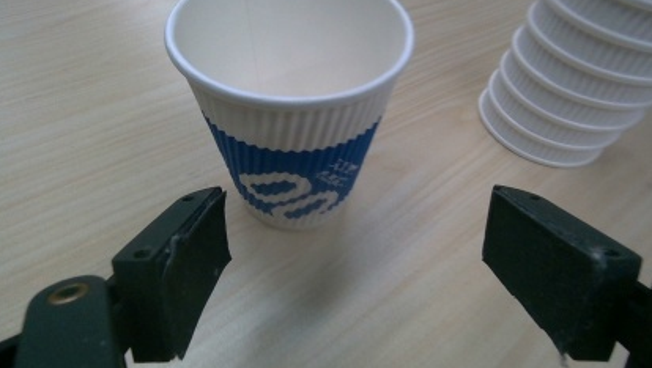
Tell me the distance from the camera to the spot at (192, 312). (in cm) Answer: 7.7 cm
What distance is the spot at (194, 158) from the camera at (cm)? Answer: 19.0 cm
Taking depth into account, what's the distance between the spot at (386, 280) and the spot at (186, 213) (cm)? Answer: 10.7 cm
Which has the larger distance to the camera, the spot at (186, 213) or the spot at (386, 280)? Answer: the spot at (386, 280)
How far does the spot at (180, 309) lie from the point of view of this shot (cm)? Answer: 7.2 cm
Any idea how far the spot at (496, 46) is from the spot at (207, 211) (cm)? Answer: 28.1 cm
